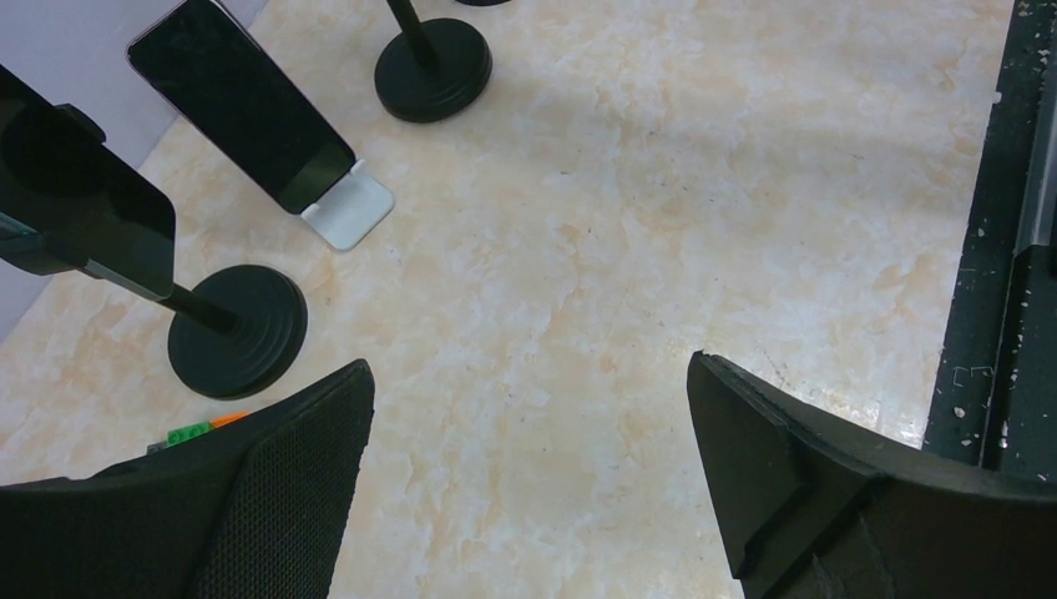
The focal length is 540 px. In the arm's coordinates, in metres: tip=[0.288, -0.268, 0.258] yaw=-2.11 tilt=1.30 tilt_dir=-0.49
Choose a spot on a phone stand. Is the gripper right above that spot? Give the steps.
Phone stand: pixel (434, 61)
Spot straight below the gripper: (595, 473)
Gap right in the image ≈ -0.131 m
Gap up in the image ≈ 0.360 m
Image right, in the arm's axes = (cos(yaw), sin(yaw)) = (cos(-2.11), sin(-2.11)) = (-0.513, -0.858)
Image up, in the arm's axes = (-sin(yaw), cos(yaw)) = (0.858, -0.513)
Move = gap right × image right + gap up × image up = -0.131 × (-0.513, -0.858) + 0.360 × (0.858, -0.513) = (0.376, -0.072) m
Target = tip + move = (0.288, -0.268) + (0.376, -0.072) = (0.664, -0.340) m
Length of the move = √(0.376² + (-0.072)²) = 0.383 m
Lined up (within 0.02 m)? 0.383 ≥ 0.02, so no
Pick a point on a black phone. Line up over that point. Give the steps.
Black phone: pixel (200, 59)
Spot straight below the gripper: (595, 473)
Gap right in the image ≈ -0.242 m
Gap up in the image ≈ 0.247 m
Image right, in the arm's axes = (cos(yaw), sin(yaw)) = (cos(-2.11), sin(-2.11)) = (-0.513, -0.858)
Image up, in the arm's axes = (-sin(yaw), cos(yaw)) = (0.858, -0.513)
Move = gap right × image right + gap up × image up = -0.242 × (-0.513, -0.858) + 0.247 × (0.858, -0.513) = (0.336, 0.081) m
Target = tip + move = (0.288, -0.268) + (0.336, 0.081) = (0.624, -0.187) m
Length of the move = √(0.336² + 0.081²) = 0.346 m
Lined up to begin with (within 0.02 m)? 0.346 ≥ 0.02, so no
